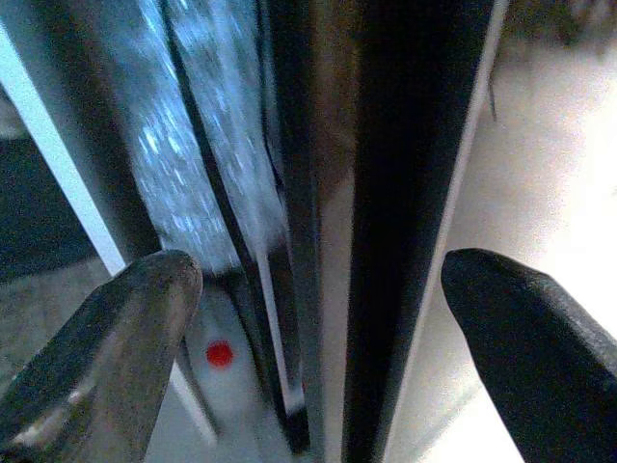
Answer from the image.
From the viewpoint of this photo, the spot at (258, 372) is 647mm away.
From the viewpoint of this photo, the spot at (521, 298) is 71mm away.
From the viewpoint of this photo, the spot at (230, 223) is 375mm away.
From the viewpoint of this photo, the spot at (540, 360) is 68mm away.
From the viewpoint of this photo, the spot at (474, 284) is 91mm away.
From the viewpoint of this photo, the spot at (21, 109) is 286mm away.
